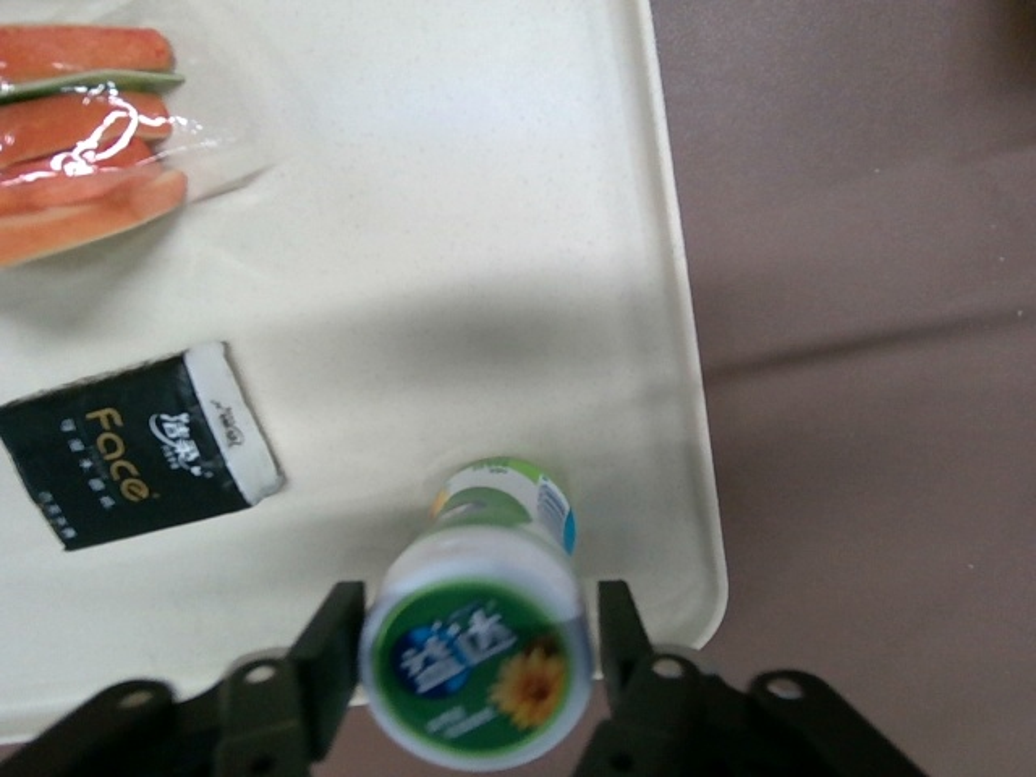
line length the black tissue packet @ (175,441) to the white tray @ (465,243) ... 108 mm
